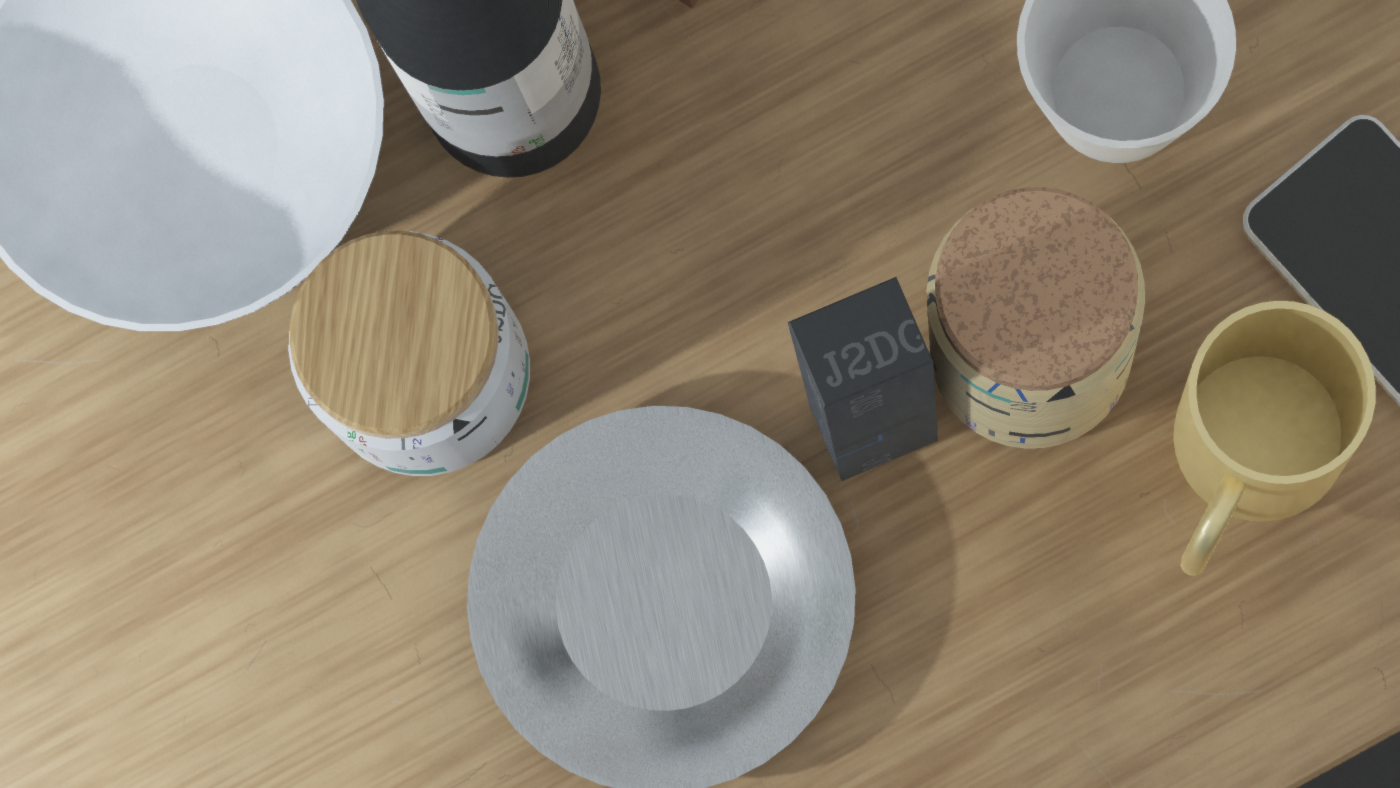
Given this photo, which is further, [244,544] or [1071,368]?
[244,544]

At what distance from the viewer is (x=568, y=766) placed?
1.517 metres

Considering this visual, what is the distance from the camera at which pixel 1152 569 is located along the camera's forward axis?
60.37 inches

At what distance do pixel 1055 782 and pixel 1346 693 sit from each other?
0.406 feet

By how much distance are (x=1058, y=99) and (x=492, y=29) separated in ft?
0.950

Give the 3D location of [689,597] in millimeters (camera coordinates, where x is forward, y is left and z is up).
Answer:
(1541, 4, -84)

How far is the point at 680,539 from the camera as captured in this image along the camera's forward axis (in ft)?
5.070

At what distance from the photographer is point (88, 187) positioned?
1.587 metres

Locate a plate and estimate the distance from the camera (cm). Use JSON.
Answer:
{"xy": [661, 599], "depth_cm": 154.2}

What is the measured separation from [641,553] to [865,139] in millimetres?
199

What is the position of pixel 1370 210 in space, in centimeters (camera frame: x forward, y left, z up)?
(154.3, -27.7, 7.6)

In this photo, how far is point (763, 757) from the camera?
59.53 inches

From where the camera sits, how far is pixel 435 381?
1.469 meters

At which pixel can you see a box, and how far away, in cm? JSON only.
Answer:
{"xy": [867, 378], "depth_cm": 136.3}

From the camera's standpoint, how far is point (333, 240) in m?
1.524

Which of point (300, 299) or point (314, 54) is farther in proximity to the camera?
point (314, 54)

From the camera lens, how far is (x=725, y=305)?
5.133 feet

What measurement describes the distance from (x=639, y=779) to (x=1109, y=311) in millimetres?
280
